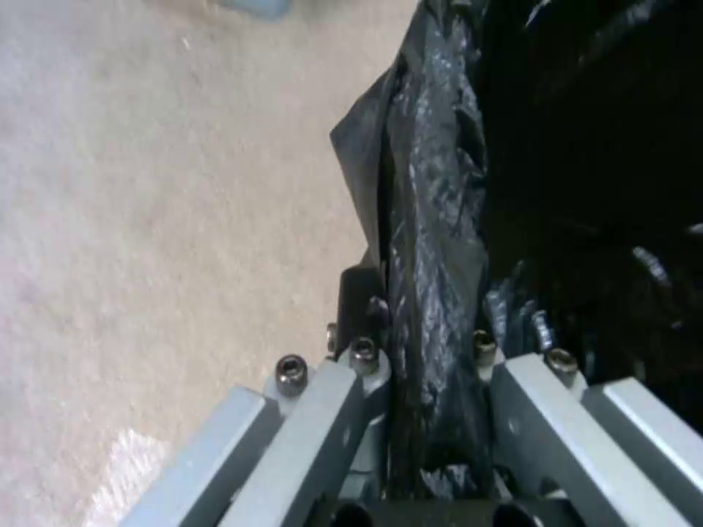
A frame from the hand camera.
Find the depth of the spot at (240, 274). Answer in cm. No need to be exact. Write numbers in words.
thirty-four centimetres
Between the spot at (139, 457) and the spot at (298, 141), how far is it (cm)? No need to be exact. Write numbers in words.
twenty-seven centimetres
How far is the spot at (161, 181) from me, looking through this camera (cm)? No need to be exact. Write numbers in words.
thirty-seven centimetres
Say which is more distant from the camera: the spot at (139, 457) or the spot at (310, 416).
the spot at (139, 457)
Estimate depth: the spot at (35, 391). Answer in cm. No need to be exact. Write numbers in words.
thirty-one centimetres
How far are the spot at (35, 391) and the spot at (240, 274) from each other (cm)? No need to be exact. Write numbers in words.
nineteen centimetres
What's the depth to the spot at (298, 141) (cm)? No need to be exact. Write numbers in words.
thirty-nine centimetres
